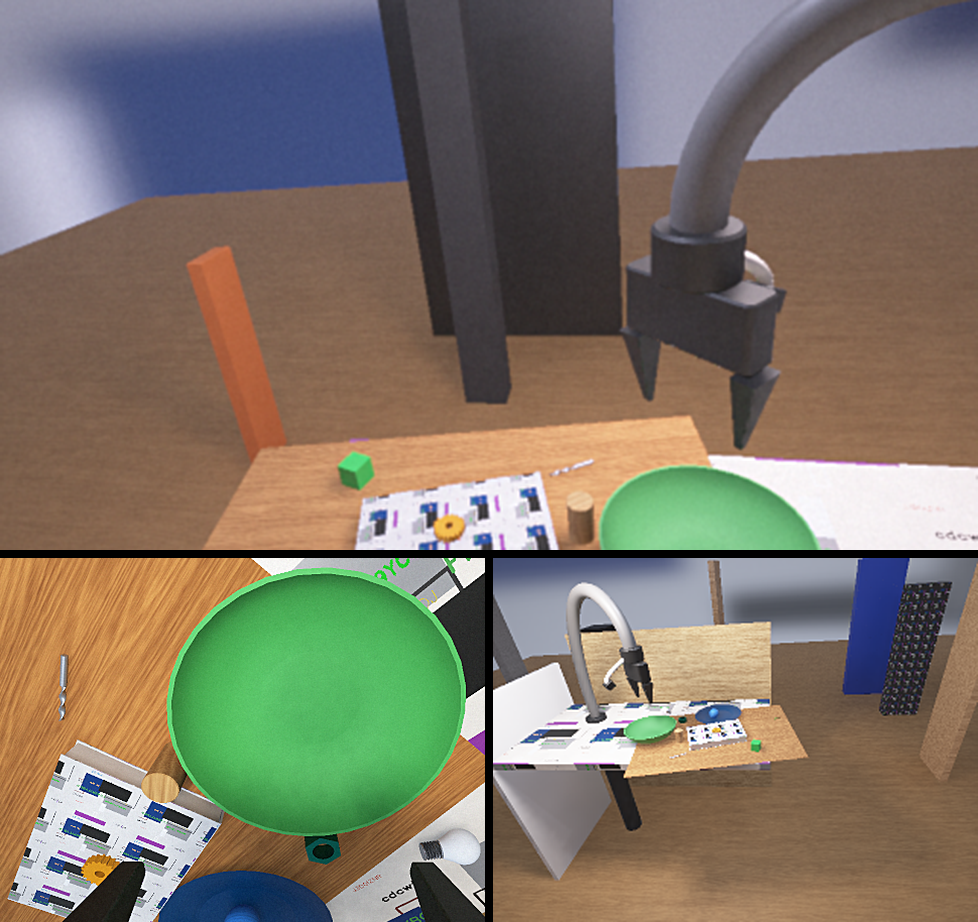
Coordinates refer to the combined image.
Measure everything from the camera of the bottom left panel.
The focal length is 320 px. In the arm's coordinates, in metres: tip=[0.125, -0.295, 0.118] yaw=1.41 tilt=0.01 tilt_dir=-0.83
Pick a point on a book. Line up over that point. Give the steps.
Book: pixel (114, 826)
Going straight down, the gripper lands at: (282, 692)
Gap right in the image ≈ -0.149 m
Gap up in the image ≈ -0.123 m
Image right, in the arm's axes = (cos(yaw), sin(yaw)) = (cos(1.41), sin(1.41)) = (0.160, 0.987)
Image up, in the arm's axes = (-sin(yaw), cos(yaw)) = (-0.987, 0.160)
Move = gap right × image right + gap up × image up = -0.149 × (0.160, 0.987) + (-0.123) × (-0.987, 0.160) = (0.098, -0.167) m
Goal = tip + move = (0.125, -0.295) + (0.098, -0.167) = (0.223, -0.462) m
Length of the move = √(0.098² + (-0.167)²) = 0.194 m
Lined up to begin with (within 0.02 m)? 0.194 ≥ 0.02, so no
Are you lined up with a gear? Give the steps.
Gear: pixel (98, 867)
Going straight down, the gripper lands at: (282, 692)
Gap right in the image ≈ -0.168 m
Gap up in the image ≈ -0.167 m
Image right, in the arm's axes = (cos(yaw), sin(yaw)) = (cos(1.41), sin(1.41)) = (0.160, 0.987)
Image up, in the arm's axes = (-sin(yaw), cos(yaw)) = (-0.987, 0.160)
Move = gap right × image right + gap up × image up = -0.168 × (0.160, 0.987) + (-0.167) × (-0.987, 0.160) = (0.138, -0.193) m
Goal = tip + move = (0.125, -0.295) + (0.138, -0.193) = (0.263, -0.488) m
Length of the move = √(0.138² + (-0.193)²) = 0.237 m
Lined up (within 0.02 m)? 0.237 ≥ 0.02, so no
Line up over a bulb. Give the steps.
Bulb: pixel (453, 848)
Going straight down, the gripper lands at: (282, 692)
Gap right in the image ≈ 0.161 m
Gap up in the image ≈ -0.145 m
Image right, in the arm's axes = (cos(yaw), sin(yaw)) = (cos(1.41), sin(1.41)) = (0.160, 0.987)
Image up, in the arm's axes = (-sin(yaw), cos(yaw)) = (-0.987, 0.160)
Move = gap right × image right + gap up × image up = 0.161 × (0.160, 0.987) + (-0.145) × (-0.987, 0.160) = (0.169, 0.136) m
Goal = tip + move = (0.125, -0.295) + (0.169, 0.136) = (0.294, -0.159) m
Length of the move = √(0.169² + 0.136²) = 0.217 m
Lined up to begin with (within 0.02 m)? 0.217 ≥ 0.02, so no
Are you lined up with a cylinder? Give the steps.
Cylinder: pixel (165, 777)
Going straight down, the gripper lands at: (282, 692)
Gap right in the image ≈ -0.084 m
Gap up in the image ≈ -0.050 m
Image right, in the arm's axes = (cos(yaw), sin(yaw)) = (cos(1.41), sin(1.41)) = (0.160, 0.987)
Image up, in the arm's axes = (-sin(yaw), cos(yaw)) = (-0.987, 0.160)
Move = gap right × image right + gap up × image up = -0.084 × (0.160, 0.987) + (-0.050) × (-0.987, 0.160) = (0.036, -0.091) m
Goal = tip + move = (0.125, -0.295) + (0.036, -0.091) = (0.161, -0.386) m
Length of the move = √(0.036² + (-0.091)²) = 0.098 m
Lined up (within 0.02 m)? 0.098 ≥ 0.02, so no
